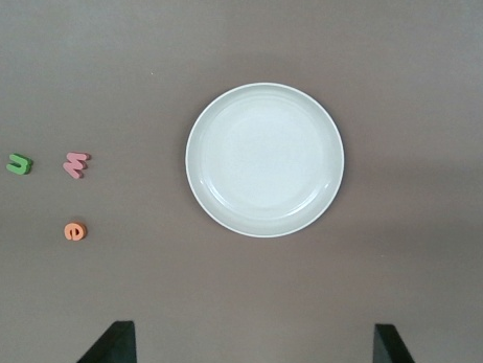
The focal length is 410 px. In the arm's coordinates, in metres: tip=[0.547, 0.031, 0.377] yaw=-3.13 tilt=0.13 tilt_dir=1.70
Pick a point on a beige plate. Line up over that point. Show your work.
Beige plate: at (265, 160)
Spot straight below the gripper: (269, 162)
Gap right in the picture ≈ -0.005 m
Gap up in the picture ≈ 0.003 m
Picture right, in the arm's axes = (cos(yaw), sin(yaw)) = (cos(-3.13), sin(-3.13)) = (-1.000, -0.012)
Picture up, in the arm's axes = (-sin(yaw), cos(yaw)) = (0.012, -1.000)
Move = gap right × picture right + gap up × picture up = -0.005 × (-1.000, -0.012) + 0.003 × (0.012, -1.000) = (0.005, -0.003) m
Target = tip + move = (0.547, 0.031) + (0.005, -0.003) = (0.552, 0.028) m
Length of the move = √(0.005² + (-0.003)²) = 0.006 m
Lined up before the move (within 0.02 m)? 0.006 < 0.02, so yes
